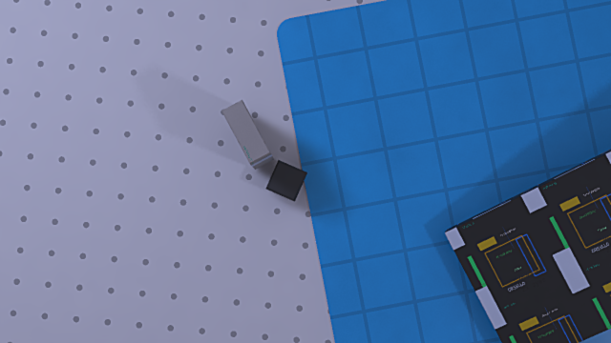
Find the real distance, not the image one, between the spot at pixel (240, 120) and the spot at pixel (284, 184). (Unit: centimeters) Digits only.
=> 7
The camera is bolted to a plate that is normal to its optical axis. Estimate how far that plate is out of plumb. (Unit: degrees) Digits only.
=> 87
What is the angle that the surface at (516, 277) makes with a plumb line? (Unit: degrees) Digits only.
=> 75
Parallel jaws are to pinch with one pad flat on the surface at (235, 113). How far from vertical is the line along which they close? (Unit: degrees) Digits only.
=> 0
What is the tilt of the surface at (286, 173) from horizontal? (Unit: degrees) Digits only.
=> 0
